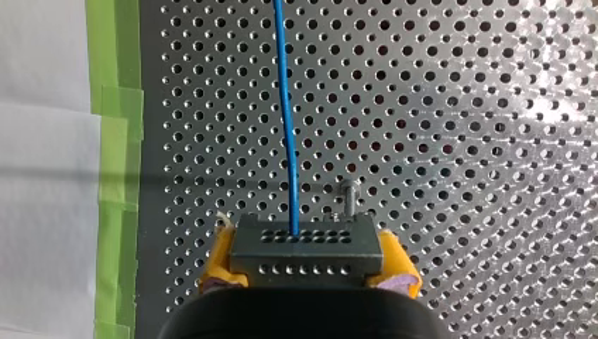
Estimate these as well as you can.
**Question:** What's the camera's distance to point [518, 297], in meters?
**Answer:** 0.377 m

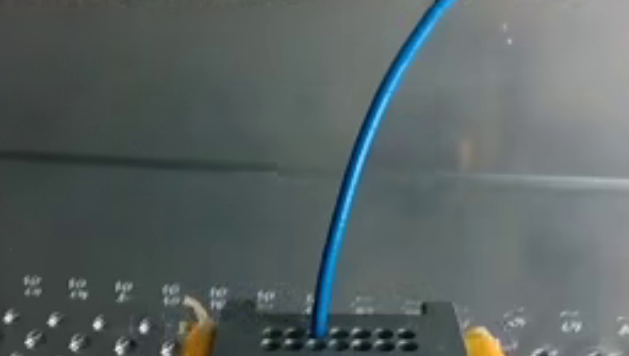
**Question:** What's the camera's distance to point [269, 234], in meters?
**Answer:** 0.290 m

